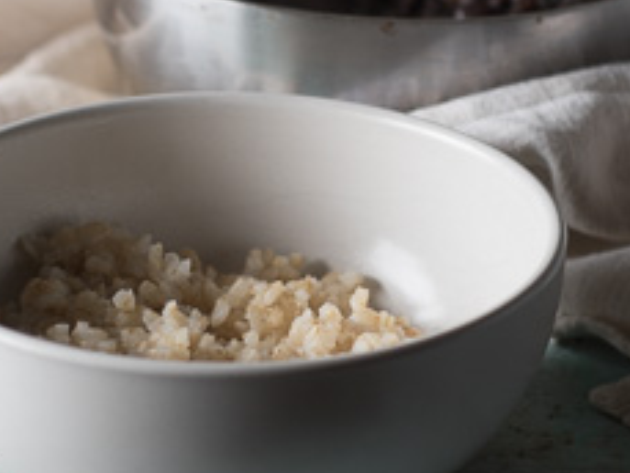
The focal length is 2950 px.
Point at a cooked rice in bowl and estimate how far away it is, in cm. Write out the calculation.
Pixel: (188, 301)
Edge pixels: (28, 284), (414, 328)
Size in pixels = √((414 − 28)² + (328 − 284)²) = 388 px
Physical size ≈ 9.5 cm
Distance = focal length × physical size / size in pixels = 2950 × 9.5 / 388 = 72.2 cm
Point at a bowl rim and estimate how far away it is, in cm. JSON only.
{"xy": [210, 367], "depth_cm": 62.9}
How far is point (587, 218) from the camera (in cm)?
79.3
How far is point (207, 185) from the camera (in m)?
0.770
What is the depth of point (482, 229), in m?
0.738
